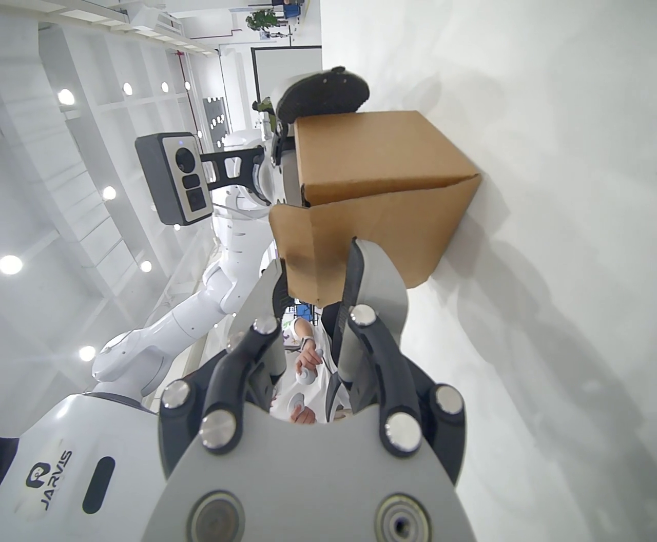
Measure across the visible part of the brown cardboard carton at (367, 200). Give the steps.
True size ≈ 10.0 cm
Opposite edges: (270, 221), (479, 177)
Size in the image = √((479 − 270)² + (221 − 177)²) = 214 px
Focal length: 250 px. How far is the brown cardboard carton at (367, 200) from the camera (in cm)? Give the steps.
Depth = focal length × true size ÷ size in the image = 250 × 10.0 ÷ 214 = 11.7 cm
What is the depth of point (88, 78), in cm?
338.1
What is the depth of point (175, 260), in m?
5.255
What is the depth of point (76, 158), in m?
3.444
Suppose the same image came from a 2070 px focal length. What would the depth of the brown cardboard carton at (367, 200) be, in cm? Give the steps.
Depth = focal length × true size ÷ size in the image = 2070 × 10.0 ÷ 214 = 96.7 cm
